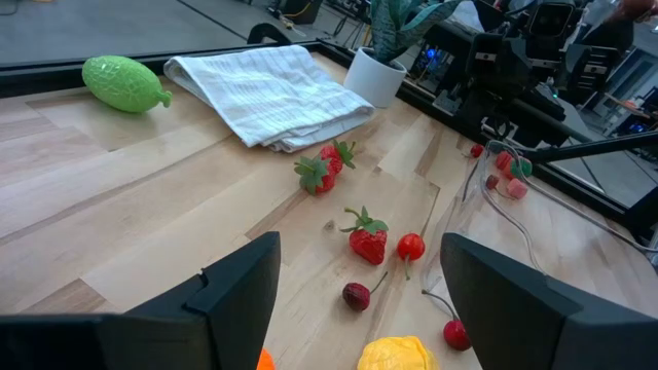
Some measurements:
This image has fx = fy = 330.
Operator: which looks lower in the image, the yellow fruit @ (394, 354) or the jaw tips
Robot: The yellow fruit @ (394, 354) is lower in the image.
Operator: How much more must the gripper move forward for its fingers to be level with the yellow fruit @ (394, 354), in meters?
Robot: Projected onto the approach axis, the distance from the fingertips to the yellow fruit @ (394, 354) comes to 0.05m.
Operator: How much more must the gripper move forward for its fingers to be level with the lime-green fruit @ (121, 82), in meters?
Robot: Projected onto the approach axis, the distance from the fingertips to the lime-green fruit @ (121, 82) comes to 0.21m.
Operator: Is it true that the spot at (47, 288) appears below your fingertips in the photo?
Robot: Yes.
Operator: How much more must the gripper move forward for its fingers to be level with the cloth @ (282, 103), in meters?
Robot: Projected onto the approach axis, the distance from the fingertips to the cloth @ (282, 103) comes to 0.34m.
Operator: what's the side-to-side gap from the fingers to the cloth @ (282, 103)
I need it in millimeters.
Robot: The horizontal offset in the image from the tool tip to the cloth @ (282, 103) is 74mm left.
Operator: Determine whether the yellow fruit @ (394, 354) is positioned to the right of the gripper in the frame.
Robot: yes
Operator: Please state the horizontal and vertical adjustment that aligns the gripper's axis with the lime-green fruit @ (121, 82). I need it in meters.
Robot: To line the gripper up with the lime-green fruit @ (121, 82) in its own frame, it should move 0.19m left and 0.05m up.
